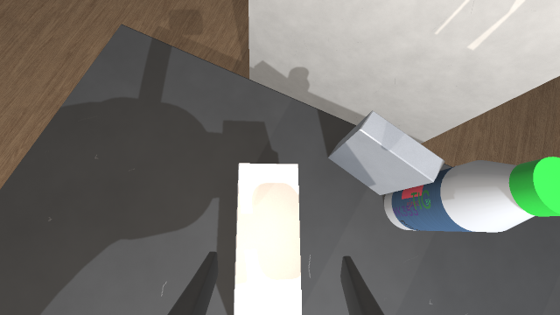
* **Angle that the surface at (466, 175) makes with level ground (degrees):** 69°
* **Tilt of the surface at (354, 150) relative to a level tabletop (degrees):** 90°
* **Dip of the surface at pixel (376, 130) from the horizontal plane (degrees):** 0°
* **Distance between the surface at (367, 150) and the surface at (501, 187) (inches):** 3.3 in
